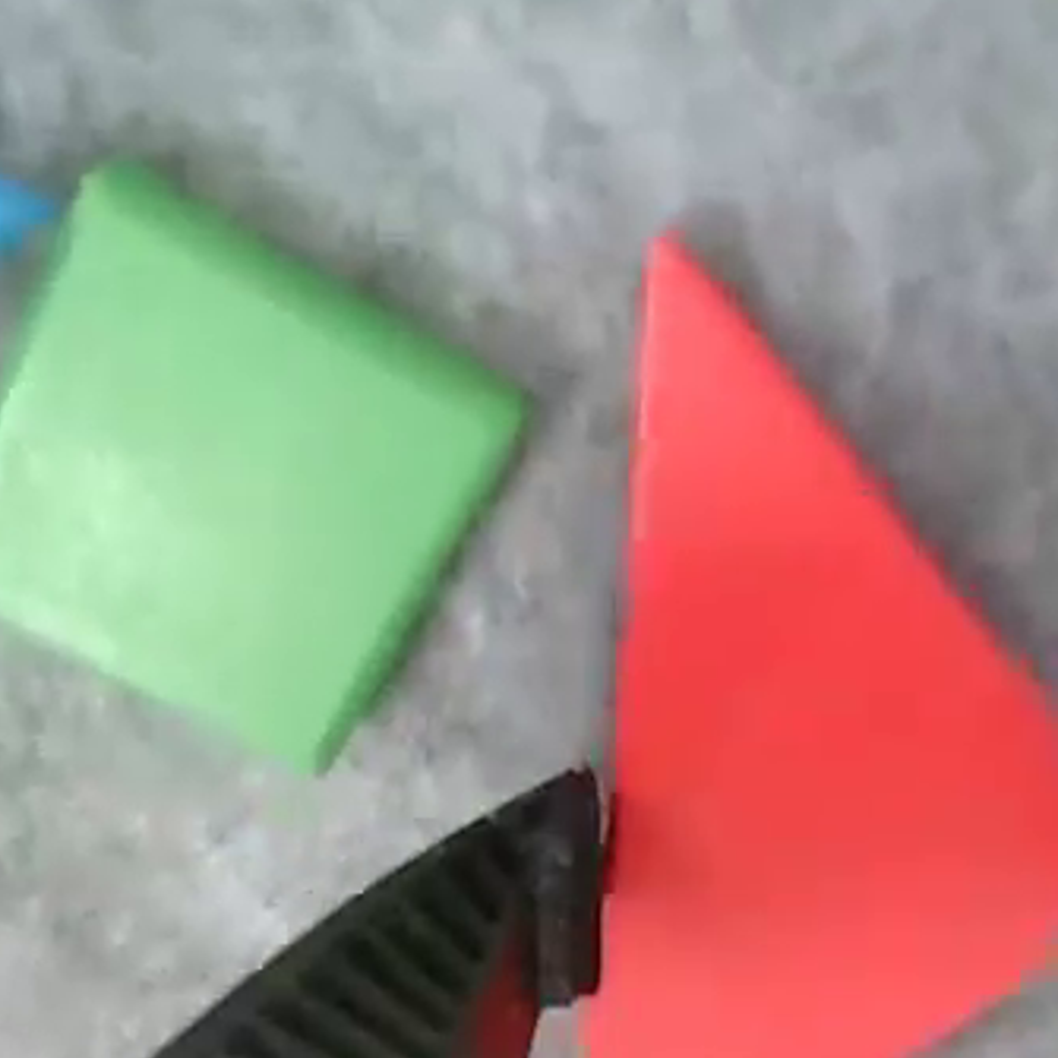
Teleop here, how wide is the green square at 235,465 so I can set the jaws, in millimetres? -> 35 mm
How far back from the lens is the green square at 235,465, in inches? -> 4.3 in
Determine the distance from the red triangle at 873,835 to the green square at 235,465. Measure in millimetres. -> 58 mm
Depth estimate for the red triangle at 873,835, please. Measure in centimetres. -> 11.7 cm
